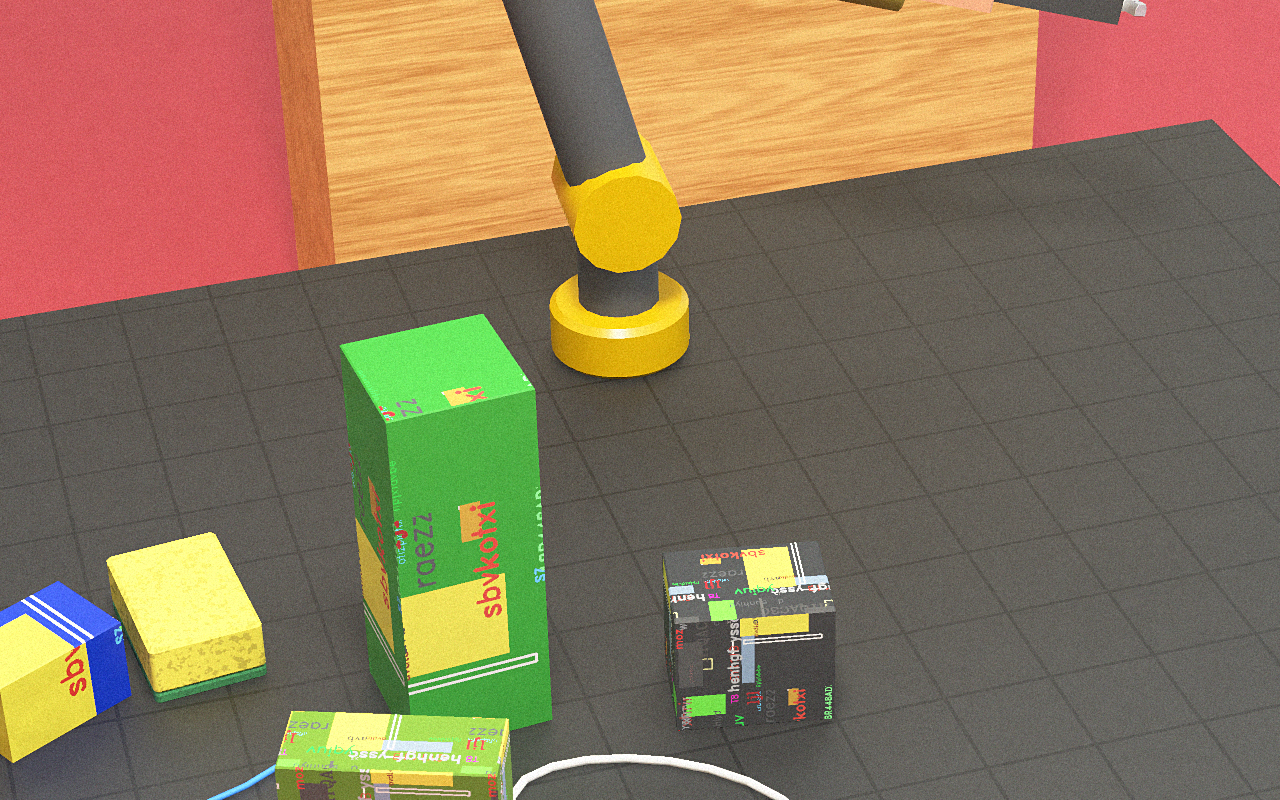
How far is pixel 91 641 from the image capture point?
1.512m

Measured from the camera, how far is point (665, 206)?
1741mm

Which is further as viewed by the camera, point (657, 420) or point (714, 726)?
point (657, 420)

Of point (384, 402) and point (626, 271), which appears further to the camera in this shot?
point (626, 271)

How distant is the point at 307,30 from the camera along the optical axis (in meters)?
2.706

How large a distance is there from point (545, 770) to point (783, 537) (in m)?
0.236

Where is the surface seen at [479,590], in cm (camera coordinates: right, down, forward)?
(-7.8, 9.3, 146.2)

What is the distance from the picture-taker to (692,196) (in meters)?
2.867

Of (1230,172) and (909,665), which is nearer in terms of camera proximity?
(909,665)

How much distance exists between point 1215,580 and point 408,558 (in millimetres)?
454

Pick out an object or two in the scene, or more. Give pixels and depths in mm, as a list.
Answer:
- box (449, 522): 1435 mm

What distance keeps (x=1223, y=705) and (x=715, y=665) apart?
0.854 feet

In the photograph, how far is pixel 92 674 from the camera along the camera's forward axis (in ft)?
4.989

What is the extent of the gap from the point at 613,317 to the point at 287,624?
1.008 ft

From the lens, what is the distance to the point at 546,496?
5.550 ft

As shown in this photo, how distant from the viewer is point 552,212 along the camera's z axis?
283.2cm

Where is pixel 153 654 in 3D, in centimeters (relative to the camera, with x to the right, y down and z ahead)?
(-24.7, 12.9, 152.4)

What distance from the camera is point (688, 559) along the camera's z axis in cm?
151.9
